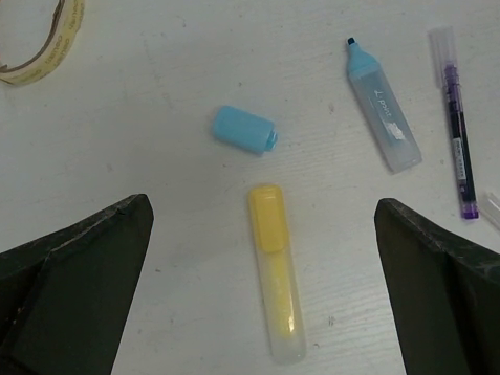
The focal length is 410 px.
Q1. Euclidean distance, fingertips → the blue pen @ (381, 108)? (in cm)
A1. 16.9

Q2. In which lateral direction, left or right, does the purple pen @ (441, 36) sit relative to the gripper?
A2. right

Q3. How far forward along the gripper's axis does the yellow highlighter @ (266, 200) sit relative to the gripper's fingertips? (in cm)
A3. 7.4

